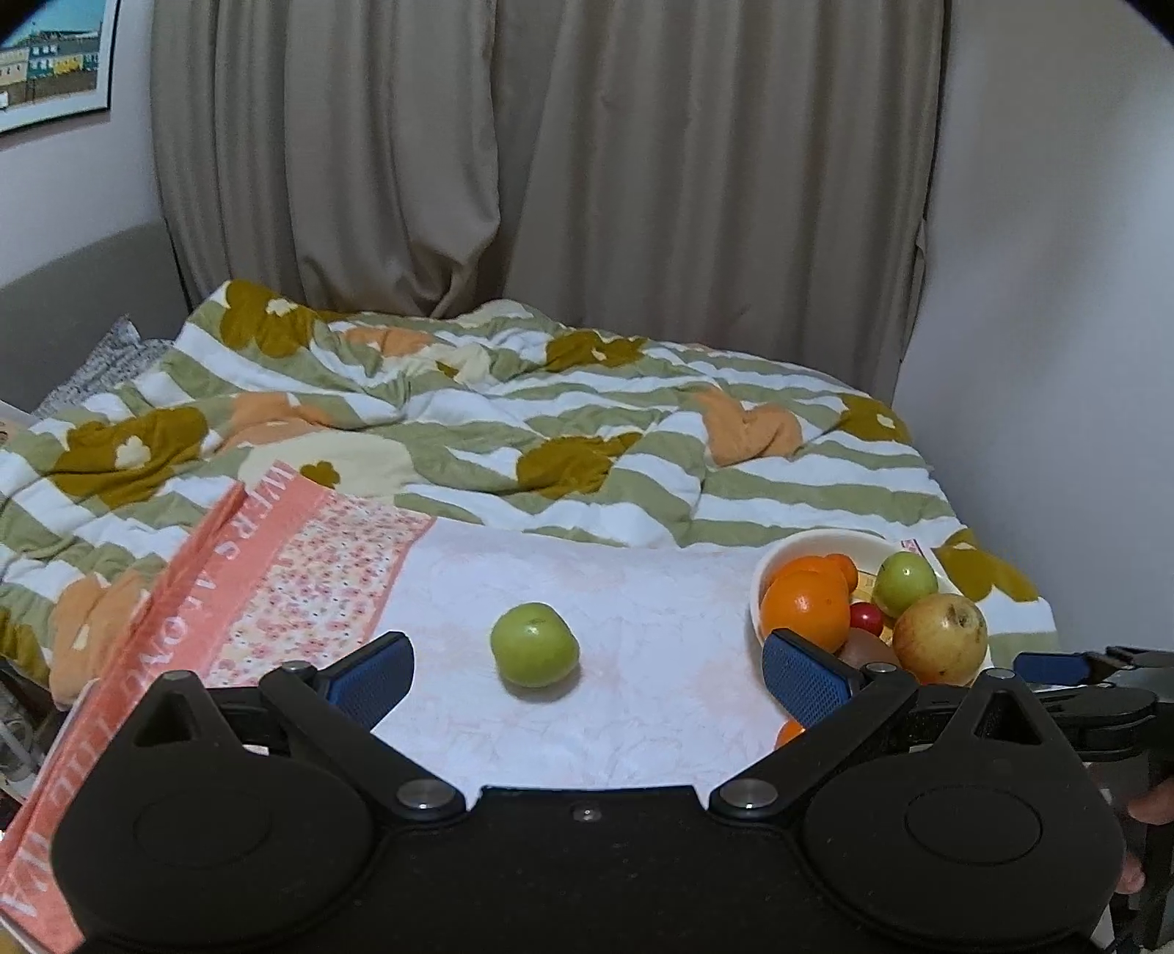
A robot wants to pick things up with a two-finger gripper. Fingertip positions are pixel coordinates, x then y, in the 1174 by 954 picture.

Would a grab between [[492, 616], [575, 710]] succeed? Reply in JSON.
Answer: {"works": true}

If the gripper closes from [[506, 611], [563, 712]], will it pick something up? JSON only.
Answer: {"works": true}

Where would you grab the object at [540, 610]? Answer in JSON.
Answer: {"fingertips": [[475, 658], [594, 659]]}

